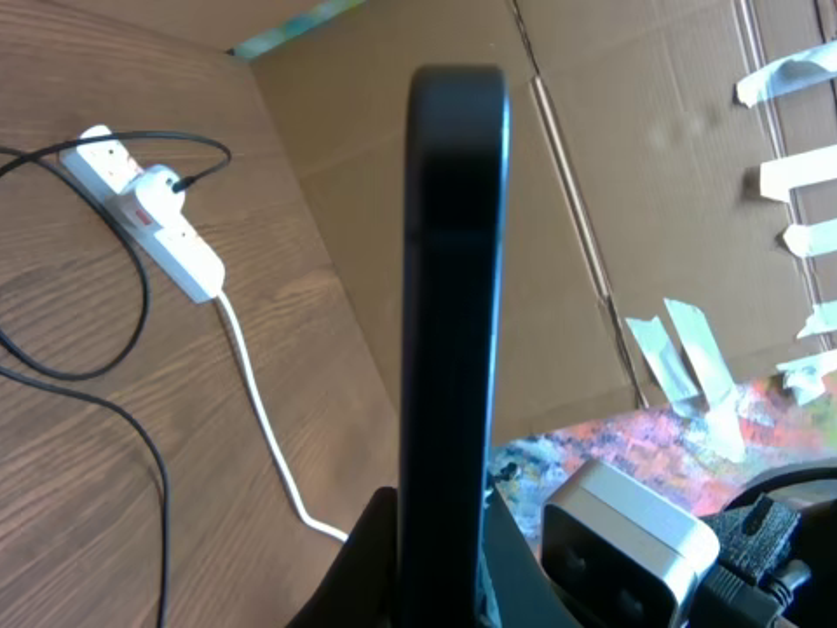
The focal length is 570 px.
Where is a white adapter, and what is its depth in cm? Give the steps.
Location: (135, 192)
Edges: (97, 143), (224, 282)
Apparent size = sqrt((224 - 97)^2 + (282 - 143)^2) = 188 px
Real size ≈ 19.1 cm
Depth = focal length * real size / apparent size = 570 * 19.1 / 188 = 57.9 cm
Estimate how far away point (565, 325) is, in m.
0.998
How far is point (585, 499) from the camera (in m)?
0.164
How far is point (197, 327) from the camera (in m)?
0.629
